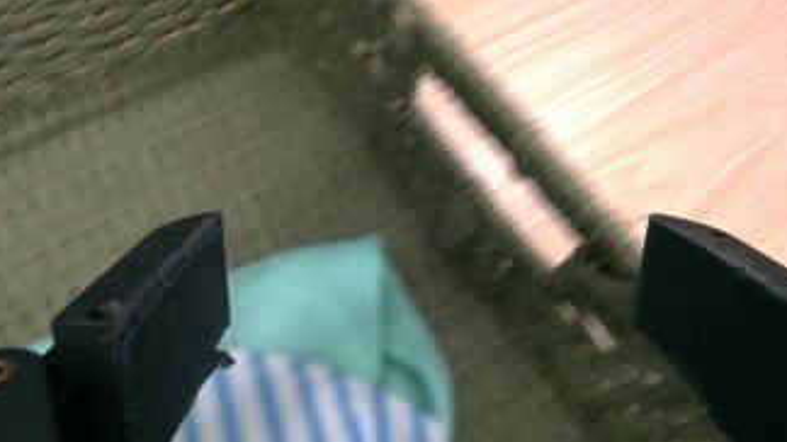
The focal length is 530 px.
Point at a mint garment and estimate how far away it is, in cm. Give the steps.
Pixel: (324, 307)
Opposite edges: (240, 270), (434, 339)
Apparent span = sqrt((434 - 240)**2 + (339 - 270)**2) = 206 px
True span ~ 8.7 cm
Depth = focal length * true span / apparent span = 530 * 8.7 / 206 = 22.4 cm
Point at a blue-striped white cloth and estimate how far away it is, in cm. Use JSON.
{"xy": [295, 433], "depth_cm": 17.8}
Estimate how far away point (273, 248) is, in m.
0.244
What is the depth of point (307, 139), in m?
0.271
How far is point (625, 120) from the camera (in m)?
0.298
